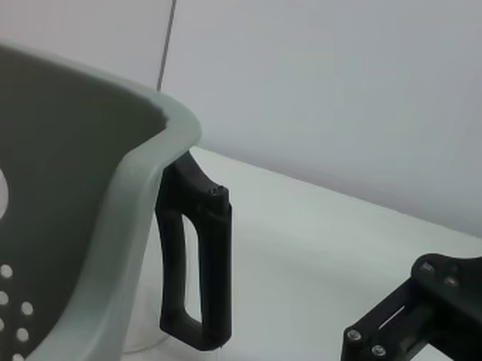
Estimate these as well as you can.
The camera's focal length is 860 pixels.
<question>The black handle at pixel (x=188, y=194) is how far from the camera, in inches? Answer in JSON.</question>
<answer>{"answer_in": 17.4}</answer>
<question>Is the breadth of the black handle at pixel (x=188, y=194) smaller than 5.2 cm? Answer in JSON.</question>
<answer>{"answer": true}</answer>
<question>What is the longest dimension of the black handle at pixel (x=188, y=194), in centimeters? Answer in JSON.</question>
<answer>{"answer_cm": 10.2}</answer>
